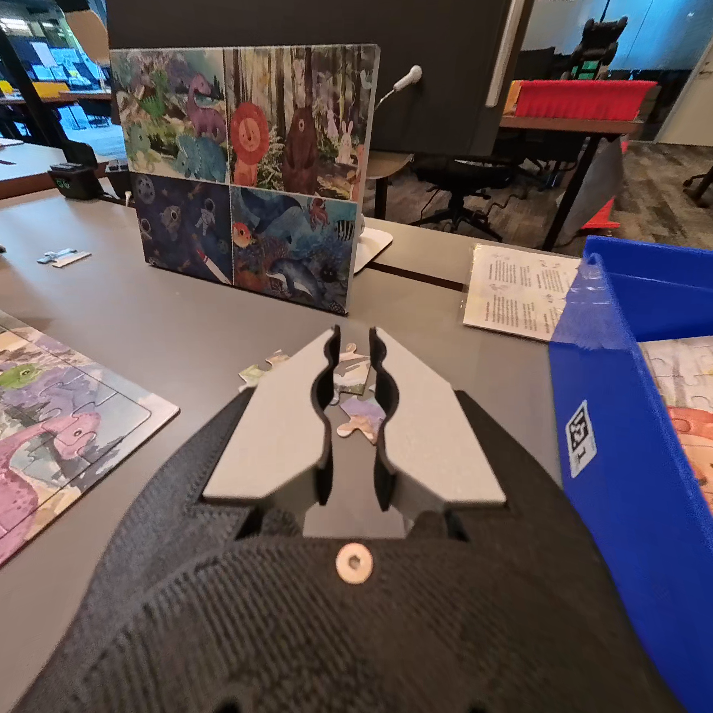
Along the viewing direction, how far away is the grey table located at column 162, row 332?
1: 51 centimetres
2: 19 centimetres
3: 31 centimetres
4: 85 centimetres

3

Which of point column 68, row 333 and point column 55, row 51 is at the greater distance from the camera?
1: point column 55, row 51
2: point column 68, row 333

1

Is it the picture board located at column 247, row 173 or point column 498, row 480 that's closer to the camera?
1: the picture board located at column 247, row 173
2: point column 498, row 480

2

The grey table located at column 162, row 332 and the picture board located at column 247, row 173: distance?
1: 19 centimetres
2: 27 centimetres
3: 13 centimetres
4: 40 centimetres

1

